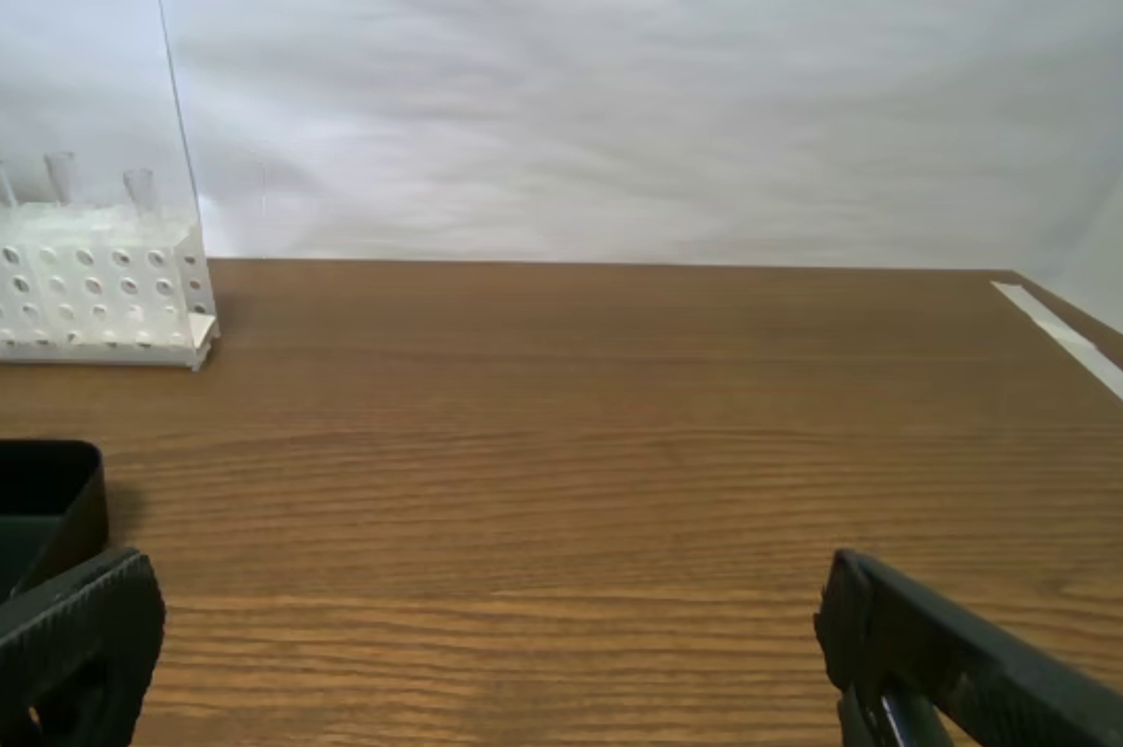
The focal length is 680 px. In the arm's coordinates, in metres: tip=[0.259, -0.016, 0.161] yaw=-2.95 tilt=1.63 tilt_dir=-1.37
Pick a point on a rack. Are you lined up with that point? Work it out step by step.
Rack: pixel (49, 282)
Where the gripper would land if it went straight down: below the picture
Error right in the picture ≈ -0.296 m
Error up in the picture ≈ 0.307 m
Picture right, in the arm's axes = (cos(yaw), sin(yaw)) = (cos(-2.95), sin(-2.95)) = (-0.982, -0.190)
Picture up, in the arm's axes = (-sin(yaw), cos(yaw)) = (0.190, -0.982)
Move = error right * picture right + error up * picture up = -0.296 * (-0.982, -0.190) + 0.307 * (0.190, -0.982) = (0.349, -0.245) m
Goal = tip + move = (0.259, -0.016) + (0.349, -0.245) = (0.608, -0.261) m
Distance to move = sqrt(0.349^2 + (-0.245)^2) = 0.426 m
Lined up (within 0.02 m)? 0.426 >= 0.02, so no
